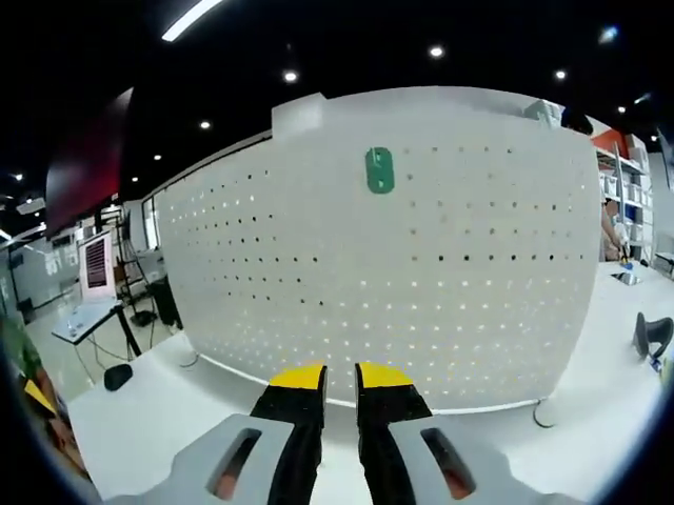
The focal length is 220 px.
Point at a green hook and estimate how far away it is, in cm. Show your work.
Position in the image: (379, 169)
Edge pixels: (365, 171), (393, 169)
Apparent size = √((393 − 365)² + (171 − 169)²) = 28 px
True size ≈ 2.6 cm
Depth = focal length × true size ÷ apparent size = 220 × 2.6 ÷ 28 = 20.4 cm
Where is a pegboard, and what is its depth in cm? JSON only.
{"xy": [421, 284], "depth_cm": 20.8}
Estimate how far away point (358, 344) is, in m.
0.25
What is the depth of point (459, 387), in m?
0.22
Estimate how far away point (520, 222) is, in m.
0.16
